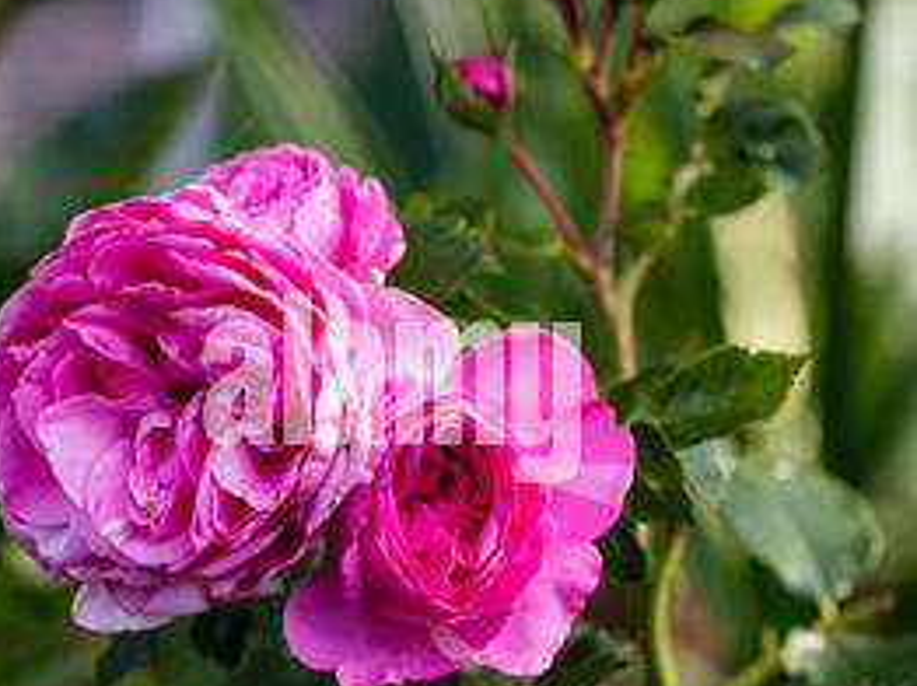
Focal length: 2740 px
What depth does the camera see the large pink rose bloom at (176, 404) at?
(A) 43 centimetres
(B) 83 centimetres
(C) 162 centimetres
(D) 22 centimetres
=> (A) 43 centimetres
